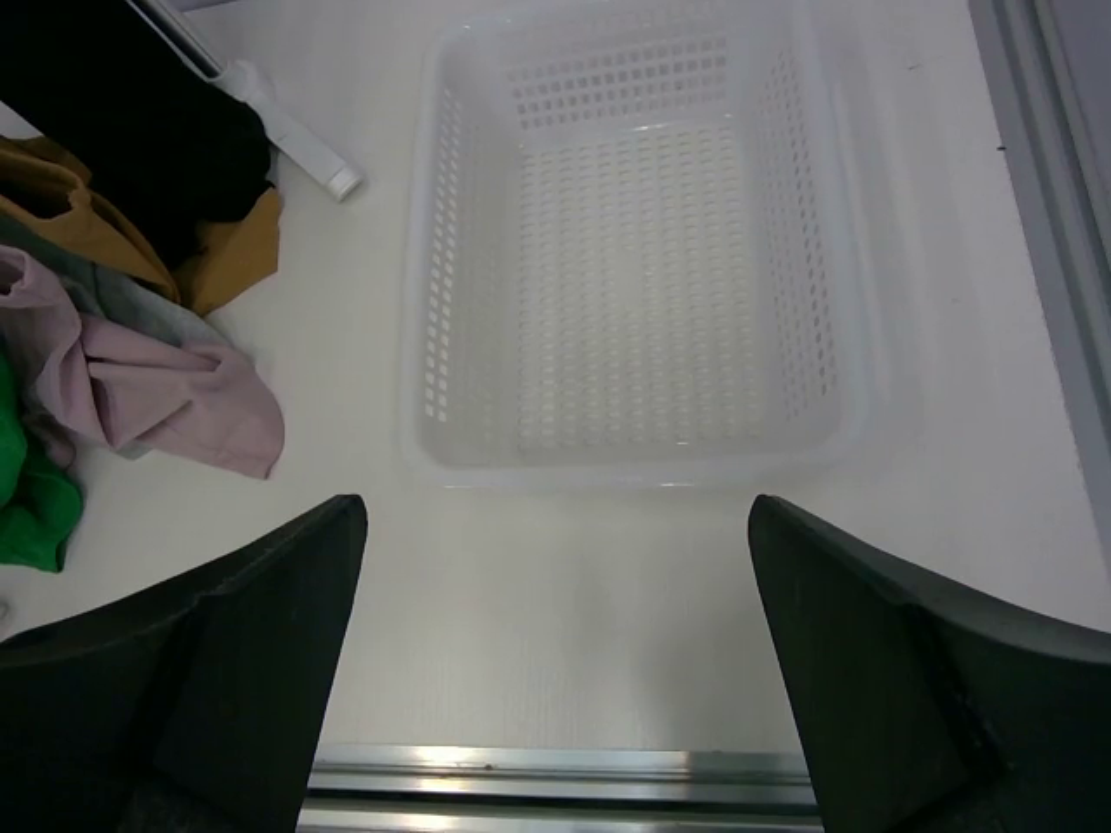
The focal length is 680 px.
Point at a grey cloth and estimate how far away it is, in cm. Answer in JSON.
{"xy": [101, 294], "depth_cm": 52.3}
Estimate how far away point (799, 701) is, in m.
0.121
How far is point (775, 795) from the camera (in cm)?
40.0
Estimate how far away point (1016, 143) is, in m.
0.493
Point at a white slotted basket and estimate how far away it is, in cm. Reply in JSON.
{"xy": [634, 308], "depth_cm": 50.5}
